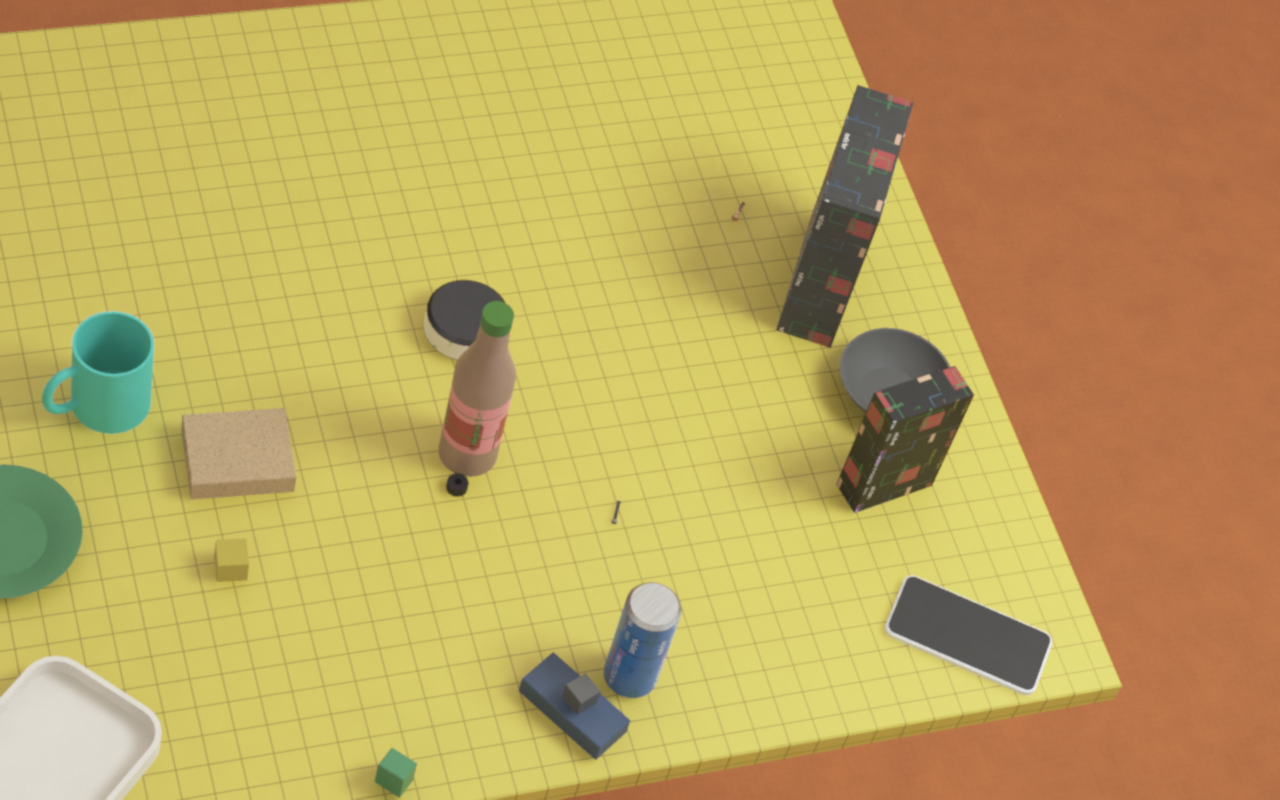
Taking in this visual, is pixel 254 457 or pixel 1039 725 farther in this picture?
pixel 1039 725

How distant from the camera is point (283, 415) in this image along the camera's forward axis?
278.0cm

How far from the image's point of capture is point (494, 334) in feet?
8.67

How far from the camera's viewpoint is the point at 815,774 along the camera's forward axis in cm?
364.8

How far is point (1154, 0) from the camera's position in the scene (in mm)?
4597

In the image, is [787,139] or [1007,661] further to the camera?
[787,139]

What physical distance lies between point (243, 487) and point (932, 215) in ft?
5.75

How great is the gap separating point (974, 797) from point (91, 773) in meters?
1.47

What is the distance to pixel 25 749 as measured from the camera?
2.55m

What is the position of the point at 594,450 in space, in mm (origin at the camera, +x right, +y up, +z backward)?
(-46, -51, -2855)

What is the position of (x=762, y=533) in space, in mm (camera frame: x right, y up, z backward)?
(123, -134, -2832)

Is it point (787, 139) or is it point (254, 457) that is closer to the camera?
point (254, 457)

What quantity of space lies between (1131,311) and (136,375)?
1.93 m

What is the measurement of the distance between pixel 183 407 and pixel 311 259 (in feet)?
0.76

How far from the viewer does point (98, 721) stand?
257.9 centimetres

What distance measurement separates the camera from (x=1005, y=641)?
2.80 meters

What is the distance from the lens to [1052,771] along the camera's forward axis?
3.71 m
